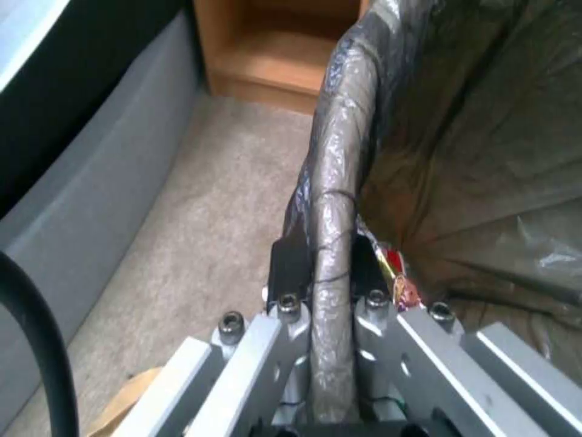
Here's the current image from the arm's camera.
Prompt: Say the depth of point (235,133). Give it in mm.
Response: 743 millimeters or so.

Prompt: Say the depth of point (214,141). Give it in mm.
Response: 727 millimeters or so.

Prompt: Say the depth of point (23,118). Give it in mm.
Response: 340 millimeters or so.

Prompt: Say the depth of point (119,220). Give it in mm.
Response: 491 millimeters or so.

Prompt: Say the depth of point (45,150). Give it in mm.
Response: 380 millimeters or so.

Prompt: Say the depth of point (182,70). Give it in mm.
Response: 629 millimeters or so.

